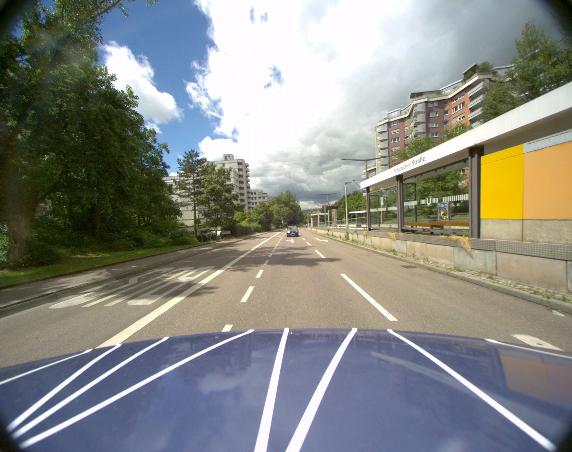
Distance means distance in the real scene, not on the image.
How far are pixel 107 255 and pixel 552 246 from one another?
19113 millimetres

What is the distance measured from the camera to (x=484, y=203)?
496 cm

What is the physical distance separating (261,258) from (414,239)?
6.80 m

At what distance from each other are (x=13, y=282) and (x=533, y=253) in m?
13.4

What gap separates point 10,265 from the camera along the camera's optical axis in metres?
7.77

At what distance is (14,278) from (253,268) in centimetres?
779

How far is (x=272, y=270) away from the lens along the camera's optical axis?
7.61m

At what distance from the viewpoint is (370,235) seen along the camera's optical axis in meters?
11.9

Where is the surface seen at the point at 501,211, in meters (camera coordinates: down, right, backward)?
(-0.39, 4.89, -4.58)

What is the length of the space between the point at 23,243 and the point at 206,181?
16803 mm

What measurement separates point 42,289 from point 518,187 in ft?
39.4

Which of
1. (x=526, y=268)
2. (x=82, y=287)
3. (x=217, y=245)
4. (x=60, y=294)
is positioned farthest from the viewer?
(x=217, y=245)

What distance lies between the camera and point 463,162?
6.24 m

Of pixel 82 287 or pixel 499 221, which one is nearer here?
pixel 499 221

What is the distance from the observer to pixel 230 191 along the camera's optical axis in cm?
2618

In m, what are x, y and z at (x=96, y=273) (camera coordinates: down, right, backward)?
(1.70, -7.12, -7.51)

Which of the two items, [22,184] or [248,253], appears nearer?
[22,184]

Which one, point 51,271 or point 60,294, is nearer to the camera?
point 60,294

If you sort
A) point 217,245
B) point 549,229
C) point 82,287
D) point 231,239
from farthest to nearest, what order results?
point 231,239
point 217,245
point 82,287
point 549,229

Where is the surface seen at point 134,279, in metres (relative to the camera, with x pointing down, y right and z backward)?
(1.77, -5.29, -6.94)

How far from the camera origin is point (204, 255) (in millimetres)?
12305

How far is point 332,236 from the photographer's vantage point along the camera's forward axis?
22674 millimetres

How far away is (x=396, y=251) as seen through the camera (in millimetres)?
9205
